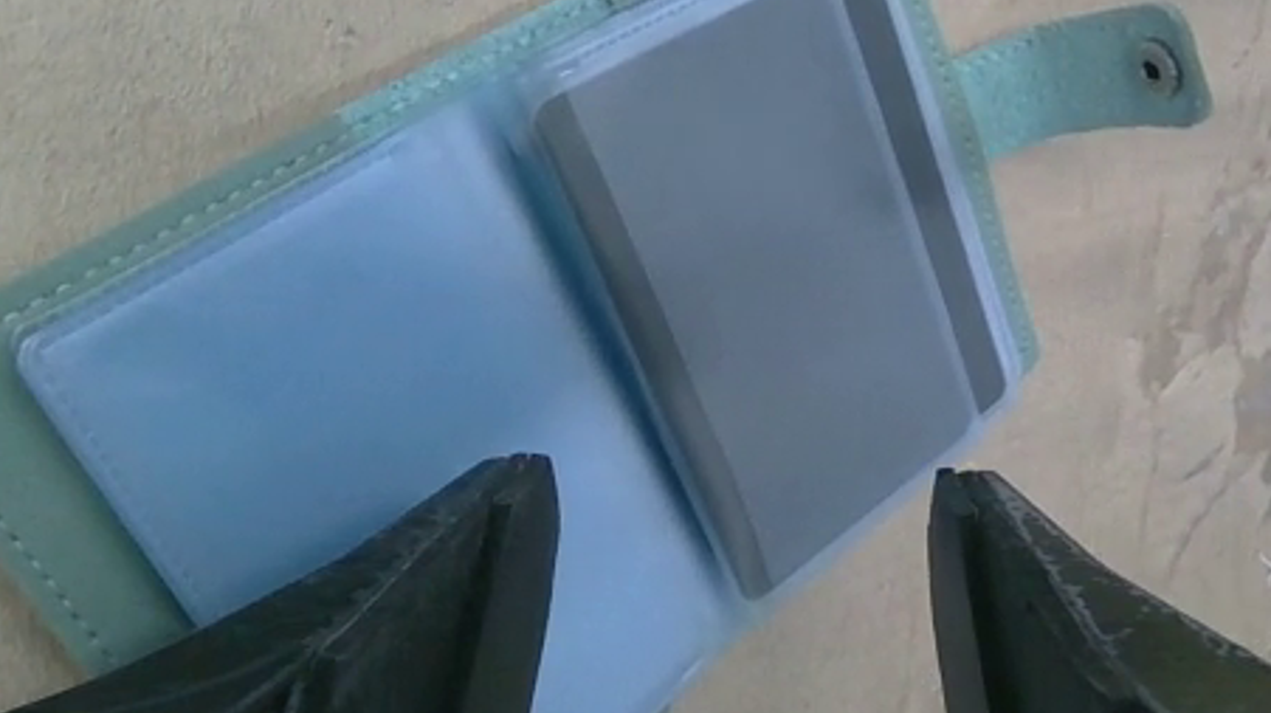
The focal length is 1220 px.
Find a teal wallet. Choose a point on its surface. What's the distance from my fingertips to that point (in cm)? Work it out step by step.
Where the fingertips would meet: at (741, 489), depth ≈ 14.8 cm
Teal wallet: at (624, 246), depth ≈ 17.2 cm
Ahead = object depth - fingertip depth = 17.2 - 14.8 = 2.4 cm
Right of the fingertips ≈ -1.8 cm
Down from the fingertips ≈ -3.0 cm
Total distance = √(ahead² + right² + down²) = √(2.4² + (-1.8)² + (-3.0)²) = 4.2 cm
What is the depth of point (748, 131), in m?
0.183
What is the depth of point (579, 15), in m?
0.176
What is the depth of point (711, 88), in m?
0.179
